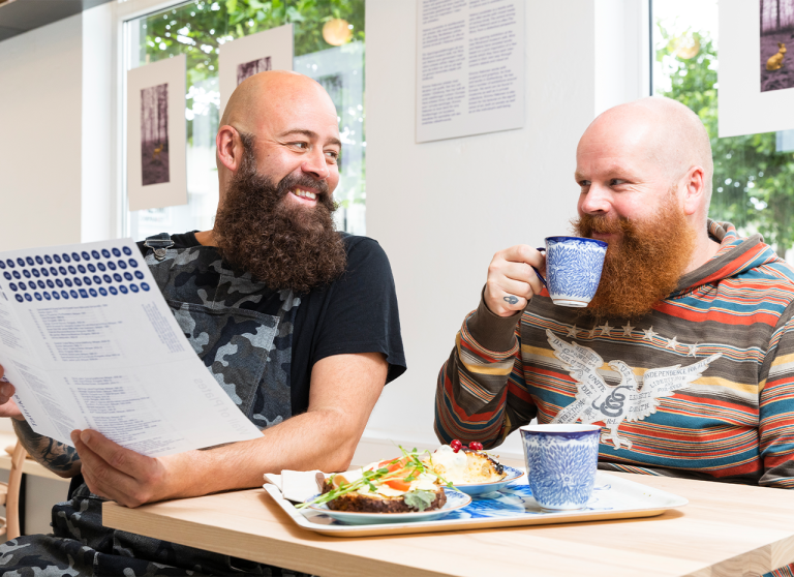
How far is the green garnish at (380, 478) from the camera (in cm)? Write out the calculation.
Edge pixels: (312, 500), (445, 499)
Actual size: about 16.0 cm
Apparent size = sqrt((445 - 312)^2 + (500 - 499)^2) = 133 px
Focal length: about 760 px
Depth = focal length * actual size / apparent size = 760 * 16.0 / 133 = 91.4 cm
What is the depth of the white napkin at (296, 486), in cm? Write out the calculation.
Edge pixels: (264, 480), (316, 480)
Actual size: about 7.0 cm
Apparent size = 316 - 264 = 52 px
Depth = focal length * actual size / apparent size = 760 * 7.0 / 52 = 102.3 cm
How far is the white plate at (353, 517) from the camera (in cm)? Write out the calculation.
Edge pixels: (304, 512), (469, 496)
Actual size: about 18.4 cm
Apparent size = sqrt((469 - 304)^2 + (512 - 496)^2) = 166 px
Depth = focal length * actual size / apparent size = 760 * 18.4 / 166 = 84.2 cm
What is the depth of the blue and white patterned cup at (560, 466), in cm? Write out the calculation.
Edge pixels: (559, 423), (560, 510)
Actual size: about 10.3 cm
Apparent size = sqrt((560 - 559)^2 + (510 - 423)^2) = 87 px
Depth = focal length * actual size / apparent size = 760 * 10.3 / 87 = 90.0 cm
